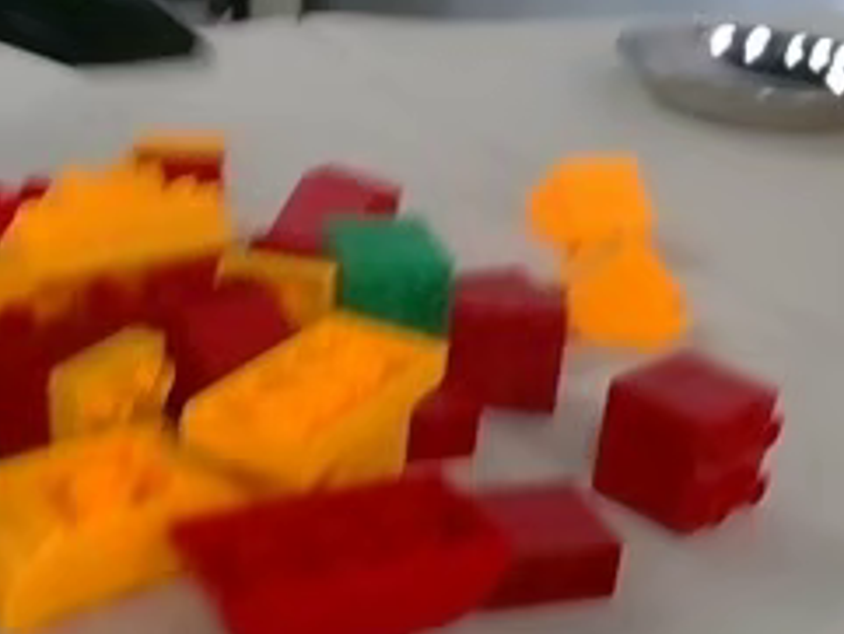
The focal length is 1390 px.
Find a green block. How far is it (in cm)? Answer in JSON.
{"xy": [393, 267], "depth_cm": 37.8}
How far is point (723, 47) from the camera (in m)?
0.718
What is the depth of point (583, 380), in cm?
39.2
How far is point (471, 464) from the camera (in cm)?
34.8
